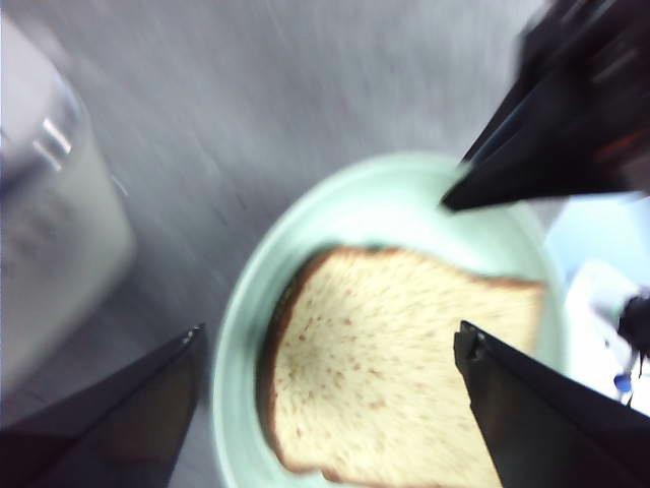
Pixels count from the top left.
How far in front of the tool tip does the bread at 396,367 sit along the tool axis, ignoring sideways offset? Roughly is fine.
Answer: roughly 8 cm
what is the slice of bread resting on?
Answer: the bread is on a pale green plate.
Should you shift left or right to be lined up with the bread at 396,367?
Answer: right
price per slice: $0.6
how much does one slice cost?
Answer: $0.6 per slice
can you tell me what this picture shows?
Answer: a slice of bread on a pale green plate on a grey surface, with black gripper fingers at the bottom, another dark blurry object at the upper right and a shiny whitish object on the left.
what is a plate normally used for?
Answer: it's normally used for holding or serving food.
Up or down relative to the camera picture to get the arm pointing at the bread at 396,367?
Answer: down
